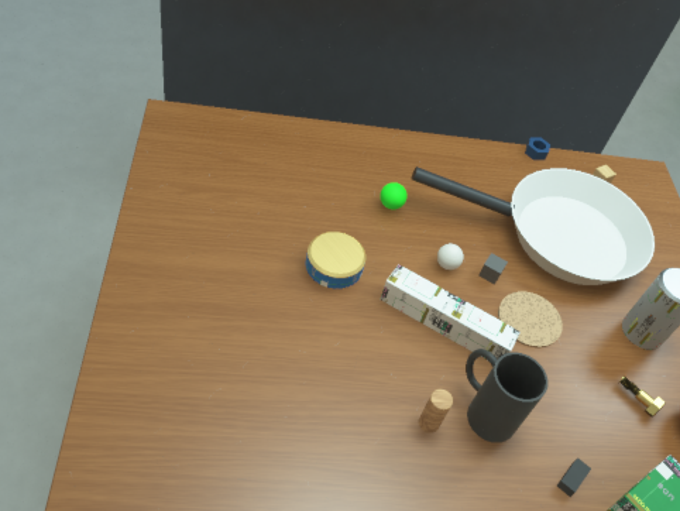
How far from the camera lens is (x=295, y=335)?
3.170ft

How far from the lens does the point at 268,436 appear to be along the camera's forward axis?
2.848 ft

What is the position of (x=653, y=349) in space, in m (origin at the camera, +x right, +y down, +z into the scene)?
(0.466, 0.139, 1.039)

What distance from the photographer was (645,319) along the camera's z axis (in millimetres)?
1004

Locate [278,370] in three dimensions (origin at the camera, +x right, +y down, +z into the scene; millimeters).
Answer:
(-80, 149, 928)

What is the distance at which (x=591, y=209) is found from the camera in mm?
1215

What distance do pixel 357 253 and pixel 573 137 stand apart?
79.1cm

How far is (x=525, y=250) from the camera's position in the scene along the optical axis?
112.9 centimetres

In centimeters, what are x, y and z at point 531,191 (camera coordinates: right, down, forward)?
(32.3, -10.9, 119.4)

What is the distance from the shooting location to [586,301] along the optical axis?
1.085 m

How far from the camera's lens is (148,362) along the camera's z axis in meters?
0.908

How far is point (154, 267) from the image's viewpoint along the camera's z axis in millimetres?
1002

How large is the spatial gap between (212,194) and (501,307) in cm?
47.2

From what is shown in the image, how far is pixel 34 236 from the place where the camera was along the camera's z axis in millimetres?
1749
